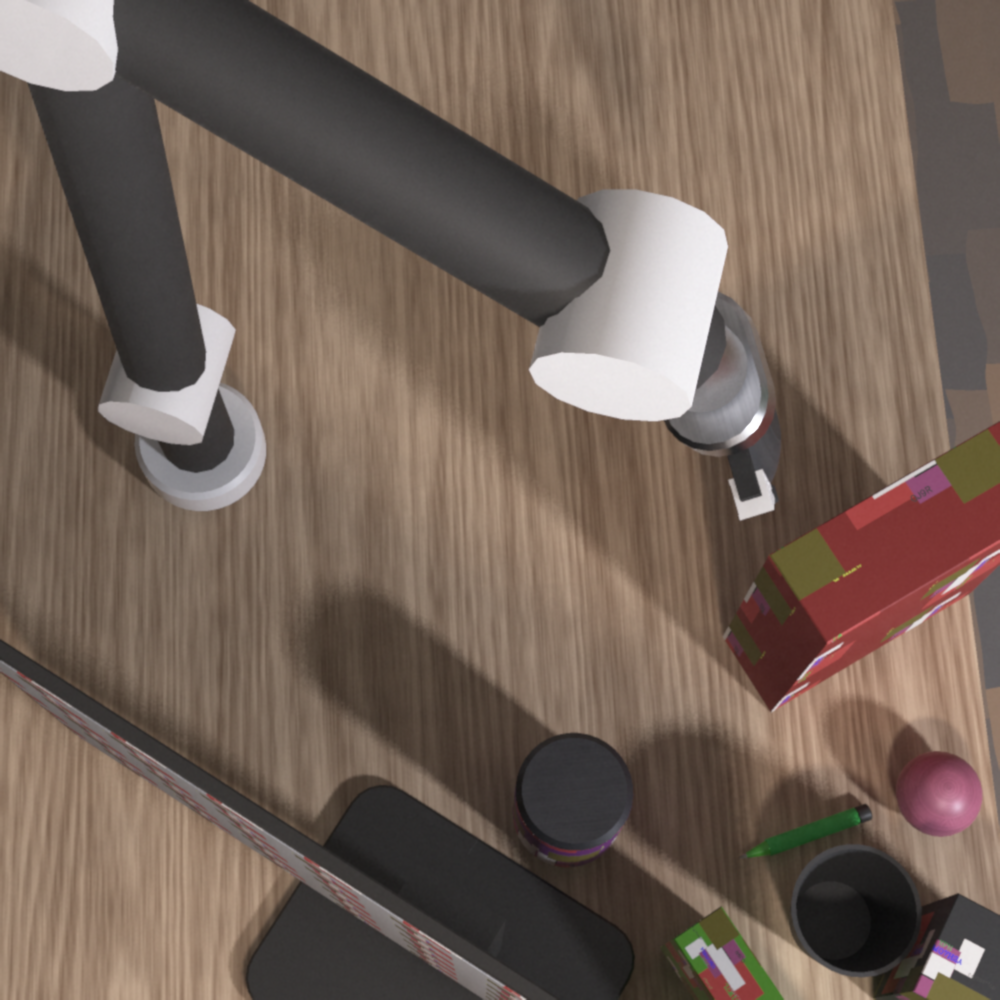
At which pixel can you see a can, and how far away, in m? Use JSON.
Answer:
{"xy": [571, 799], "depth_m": 1.170}

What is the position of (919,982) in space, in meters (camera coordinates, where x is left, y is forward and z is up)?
(-0.252, 1.127, -0.290)

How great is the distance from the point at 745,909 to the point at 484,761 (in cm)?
20.2

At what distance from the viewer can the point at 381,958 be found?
4.063 ft

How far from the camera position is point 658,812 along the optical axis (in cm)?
127.8

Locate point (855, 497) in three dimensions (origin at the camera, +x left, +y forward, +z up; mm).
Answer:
(-255, 1345, 2)

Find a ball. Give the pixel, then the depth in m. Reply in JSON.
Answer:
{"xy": [939, 793], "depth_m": 1.228}

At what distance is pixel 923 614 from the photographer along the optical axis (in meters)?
1.266

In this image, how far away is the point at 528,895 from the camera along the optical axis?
1.251 m

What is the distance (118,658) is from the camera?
4.282 feet

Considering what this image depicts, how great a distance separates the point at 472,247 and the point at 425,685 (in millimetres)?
600

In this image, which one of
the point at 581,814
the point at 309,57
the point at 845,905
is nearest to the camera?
the point at 309,57

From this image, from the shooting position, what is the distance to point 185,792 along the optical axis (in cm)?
98.9

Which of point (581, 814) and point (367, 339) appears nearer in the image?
point (581, 814)

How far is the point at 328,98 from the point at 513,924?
680mm

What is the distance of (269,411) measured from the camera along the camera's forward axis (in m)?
1.359

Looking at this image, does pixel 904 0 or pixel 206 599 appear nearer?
pixel 206 599

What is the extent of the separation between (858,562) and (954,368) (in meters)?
1.277

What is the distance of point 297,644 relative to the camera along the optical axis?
1.309 metres
